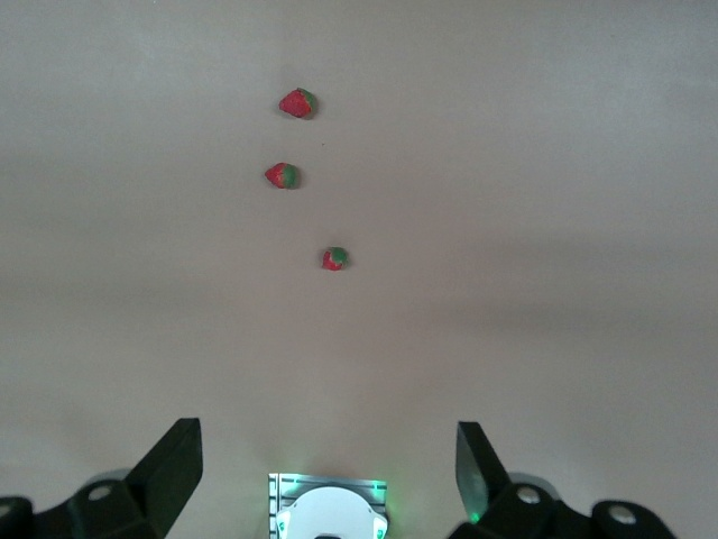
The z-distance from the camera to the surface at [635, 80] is 0.513 metres.
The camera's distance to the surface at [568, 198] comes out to 0.561 metres.
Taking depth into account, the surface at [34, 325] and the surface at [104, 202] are 0.231 metres apart.
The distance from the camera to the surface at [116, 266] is 0.606 metres.
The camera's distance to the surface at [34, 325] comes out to 0.638 metres.
